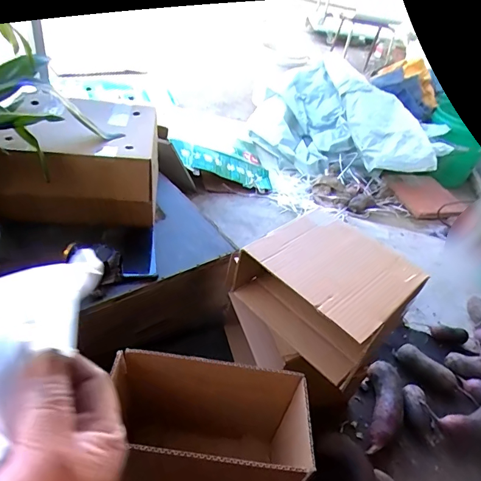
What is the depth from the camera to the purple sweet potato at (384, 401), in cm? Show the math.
Edge pixels: (382, 360), (380, 449)
True span across the line of sight ~ 20.3 cm
Span in the image = sqrt((382 - 380)**2 + (449 - 360)**2) = 89 px
Focal length ~ 400 px
Depth = focal length * true span / span in the image = 400 * 20.3 / 89 = 91.2 cm
